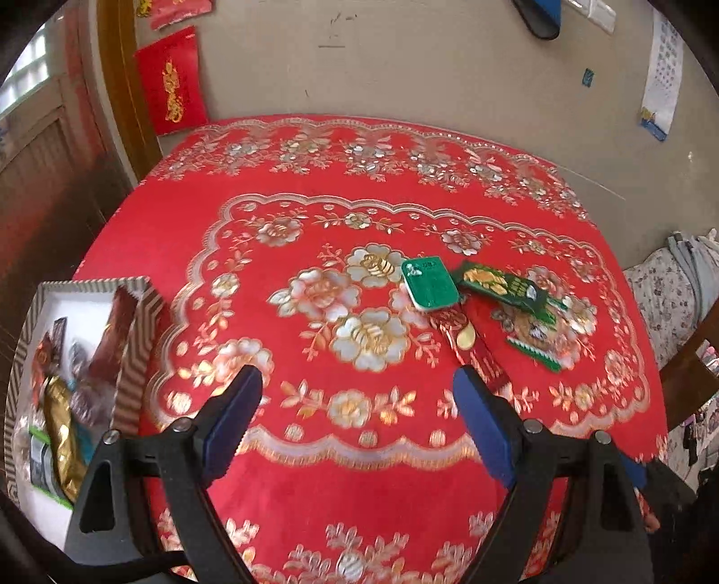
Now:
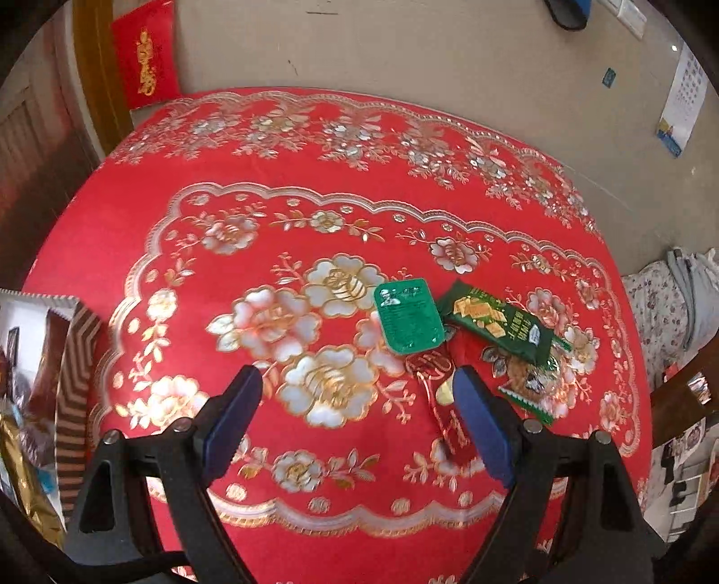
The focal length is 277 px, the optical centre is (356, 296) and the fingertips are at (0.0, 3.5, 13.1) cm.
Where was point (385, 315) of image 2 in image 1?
[411, 283]
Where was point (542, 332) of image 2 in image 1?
[538, 291]
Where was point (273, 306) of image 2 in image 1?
[322, 281]
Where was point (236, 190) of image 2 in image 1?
[279, 199]
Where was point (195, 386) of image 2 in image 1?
[258, 344]
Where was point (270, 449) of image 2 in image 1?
[325, 390]
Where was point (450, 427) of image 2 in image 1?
[472, 367]
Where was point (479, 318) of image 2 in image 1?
[484, 282]
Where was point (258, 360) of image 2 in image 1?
[312, 321]
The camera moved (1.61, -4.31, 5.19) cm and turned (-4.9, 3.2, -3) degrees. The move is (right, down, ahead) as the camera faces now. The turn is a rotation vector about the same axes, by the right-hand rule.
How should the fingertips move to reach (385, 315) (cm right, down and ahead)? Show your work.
In image 1: (411, 283)
Lens distortion: small
Corrected for the turn = (411, 283) rotated by (4.9, -3.2, 3) degrees = (397, 262)
Parallax in y = 262 - 315 = -53 px
Pixels from centre = 262 - 296 = -34 px
Depth = (focal length * move down - pixels from centre * move ahead) / parallax = (277 * (-4.31) - (-34) * 5.19) / (-53) = (-1193.87 - (-176.46)) / (-53) = -1017.41 / (-53) = 19.2 cm
Right of the camera = (x - centre x) * depth / focal length = (385 - 356) * 19.2 / 277 = 2.0 cm
Down from the camera = (y - centre y) * depth / focal length = (315 - 296) * 19.2 / 277 = 1.3 cm
Offset = (right, down, depth) - fingertips = (2.0, 1.3, 19.2) - (0.0, 3.5, 13.1) = (2.0, -2.2, 6.1) cm
Between the fingers? no
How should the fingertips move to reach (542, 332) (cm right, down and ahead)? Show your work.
In image 1: (538, 291)
Lens distortion: too large to triangulate
Depth by eye: about 17.8 cm
Right of the camera: about 14.4 cm
Down from the camera: about 2.7 cm
Offset = (right, down, depth) - fingertips = (14.4, 2.7, 17.8) - (0.0, 3.5, 13.1) = (14.4, -0.8, 4.7) cm
Between the fingers? no
